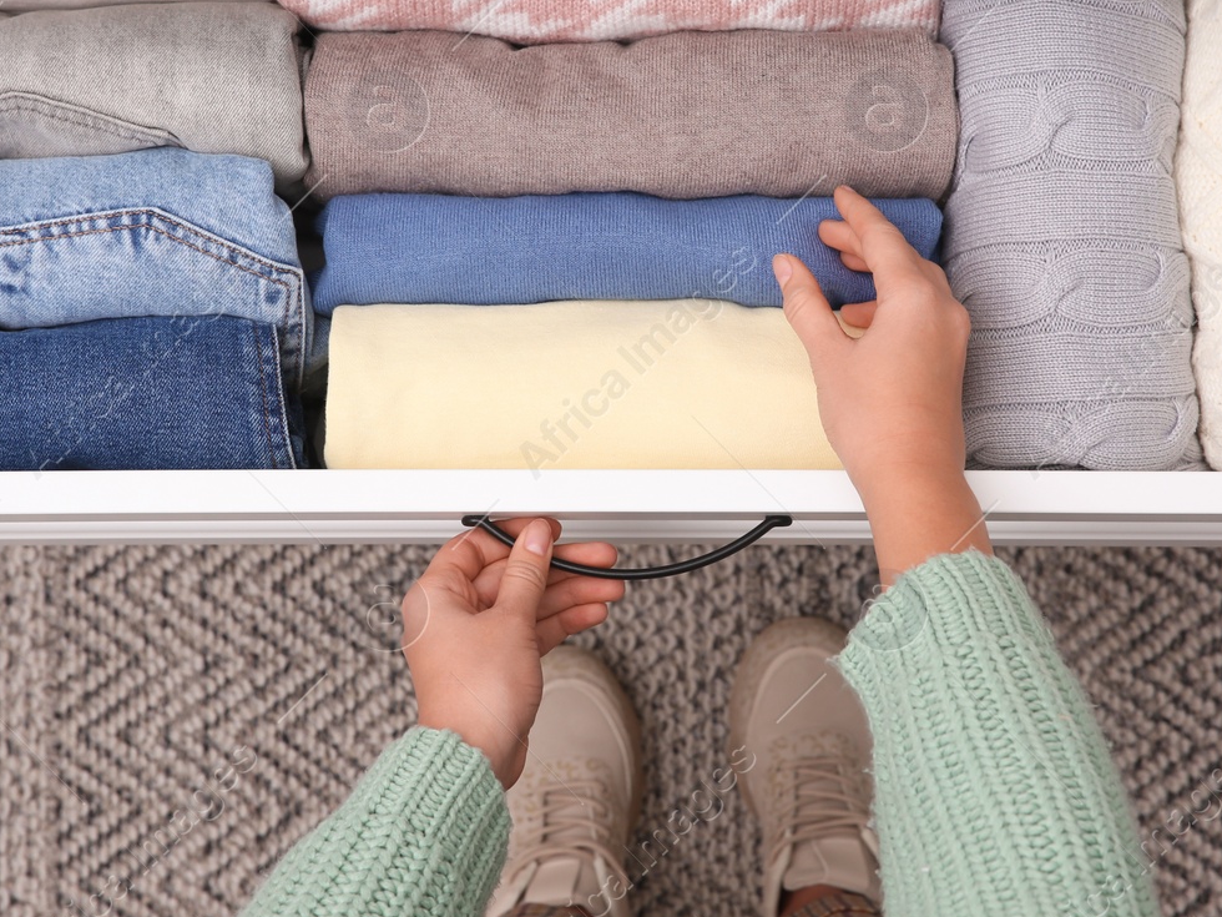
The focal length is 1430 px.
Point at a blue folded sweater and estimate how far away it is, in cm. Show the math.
Position in the image: (587, 247)
Endpoints: (331, 253), (935, 241)
Apparent size = sqrt((935 - 331)^2 + (253 - 241)^2) = 604 px
Actual size ≈ 28.9 cm
Distance = focal length * actual size / apparent size = 1430 * 28.9 / 604 = 68.4 cm
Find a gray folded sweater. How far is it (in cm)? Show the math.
Position in the image: (634, 114)
Endpoints: (304, 114), (952, 114)
Apparent size = 952 - 304 = 648 px
Actual size ≈ 30.4 cm
Distance = focal length * actual size / apparent size = 1430 * 30.4 / 648 = 67.1 cm
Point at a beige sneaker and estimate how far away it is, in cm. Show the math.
Position in the image: (803, 762)
Endpoints: (783, 623), (823, 882)
Apparent size = sqrt((823 - 783)^2 + (882 - 623)^2) = 262 px
Actual size ≈ 17.2 cm
Distance = focal length * actual size / apparent size = 1430 * 17.2 / 262 = 93.9 cm
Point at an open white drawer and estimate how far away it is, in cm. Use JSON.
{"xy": [654, 497], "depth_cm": 62.8}
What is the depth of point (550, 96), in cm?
67.0
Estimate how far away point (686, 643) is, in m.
0.977
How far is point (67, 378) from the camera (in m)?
0.655
